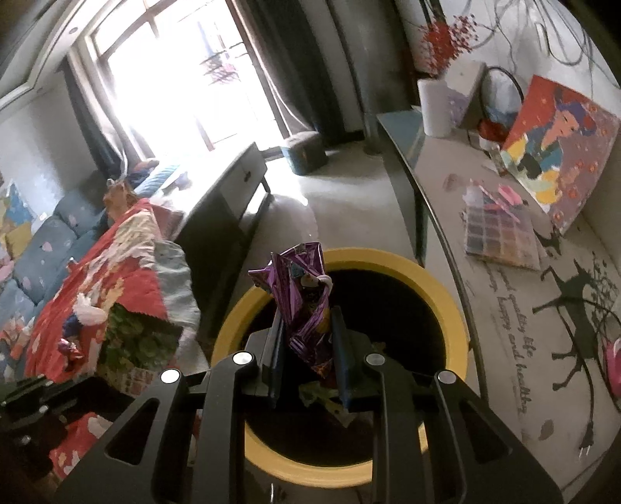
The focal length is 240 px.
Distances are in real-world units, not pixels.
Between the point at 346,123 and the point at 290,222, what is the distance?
3.539ft

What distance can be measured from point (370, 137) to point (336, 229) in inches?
33.98

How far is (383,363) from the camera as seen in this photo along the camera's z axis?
78 mm

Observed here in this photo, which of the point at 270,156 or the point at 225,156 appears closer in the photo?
the point at 225,156

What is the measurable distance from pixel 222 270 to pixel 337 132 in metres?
1.469

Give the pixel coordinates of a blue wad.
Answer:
(70, 323)

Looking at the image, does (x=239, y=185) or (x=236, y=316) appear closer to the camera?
(x=236, y=316)

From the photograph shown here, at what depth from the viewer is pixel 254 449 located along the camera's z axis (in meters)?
0.164

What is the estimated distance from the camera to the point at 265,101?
1.880 metres

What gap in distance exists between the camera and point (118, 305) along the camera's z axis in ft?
0.870

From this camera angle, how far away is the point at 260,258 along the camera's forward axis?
119.5 cm

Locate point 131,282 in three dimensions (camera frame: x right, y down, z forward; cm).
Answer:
(-28.2, 4.3, 30.1)

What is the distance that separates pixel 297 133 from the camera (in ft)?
5.855

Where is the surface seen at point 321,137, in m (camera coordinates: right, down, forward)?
(0.092, -0.861, 1.594)

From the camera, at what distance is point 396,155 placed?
0.691 meters

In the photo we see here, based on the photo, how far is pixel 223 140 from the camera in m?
2.200

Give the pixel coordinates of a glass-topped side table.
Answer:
(438,182)

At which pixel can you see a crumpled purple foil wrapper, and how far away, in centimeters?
(306, 302), 11.8 centimeters

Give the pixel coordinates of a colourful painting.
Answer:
(559, 143)

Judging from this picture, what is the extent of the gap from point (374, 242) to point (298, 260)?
3.087 feet

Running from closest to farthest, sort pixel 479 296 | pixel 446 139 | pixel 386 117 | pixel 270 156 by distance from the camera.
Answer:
pixel 479 296, pixel 446 139, pixel 386 117, pixel 270 156

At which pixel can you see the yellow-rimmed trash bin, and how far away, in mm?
[446, 306], 207 mm
